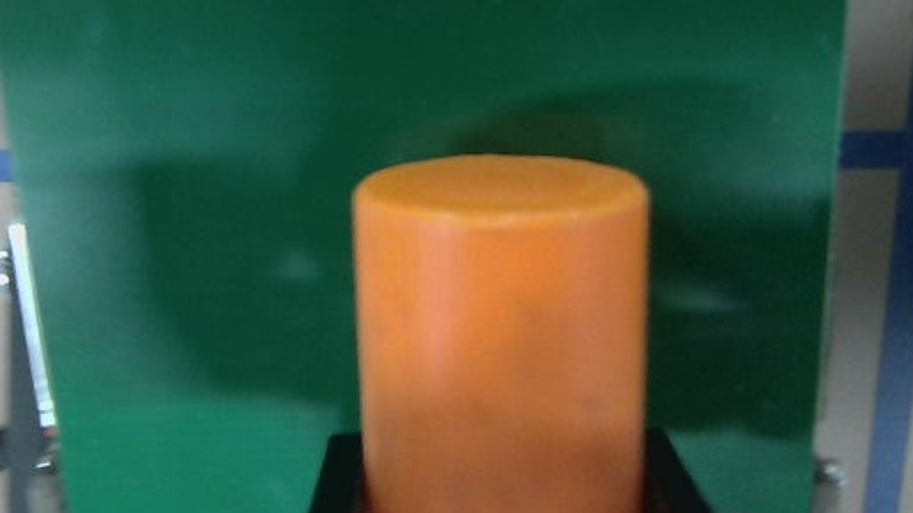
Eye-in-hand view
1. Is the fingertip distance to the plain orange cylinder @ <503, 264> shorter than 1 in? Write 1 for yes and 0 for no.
0
